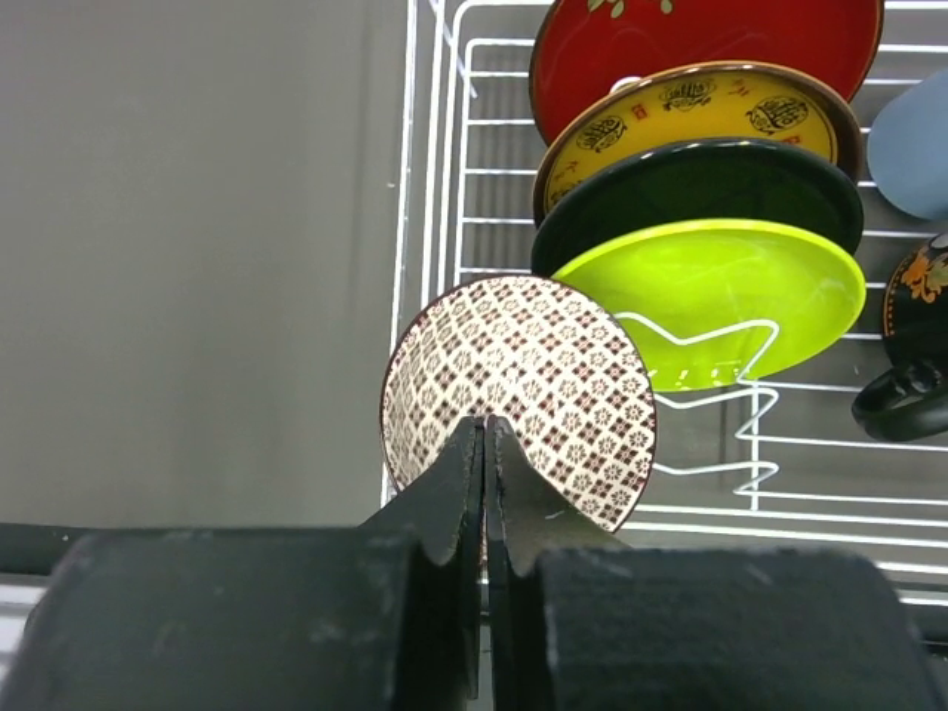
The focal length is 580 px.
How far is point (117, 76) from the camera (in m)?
0.381
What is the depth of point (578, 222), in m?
0.252
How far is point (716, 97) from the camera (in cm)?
24.5
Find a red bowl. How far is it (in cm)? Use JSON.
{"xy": [711, 45], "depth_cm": 27.3}
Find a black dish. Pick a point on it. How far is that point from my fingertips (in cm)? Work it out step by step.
Where the fingertips would meet: pixel (485, 431), depth ≈ 14.9 cm
Black dish: pixel (696, 185), depth ≈ 23.7 cm
Ahead = object depth - fingertip depth = 23.7 - 14.9 = 8.8 cm
Right of the fingertips ≈ 8.8 cm
Down from the fingertips ≈ -8.9 cm
Distance = √(ahead² + right² + down²) = √(8.8² + 8.8² + (-8.9)²) = 15.3 cm
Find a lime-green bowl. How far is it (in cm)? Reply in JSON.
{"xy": [711, 289], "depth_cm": 25.2}
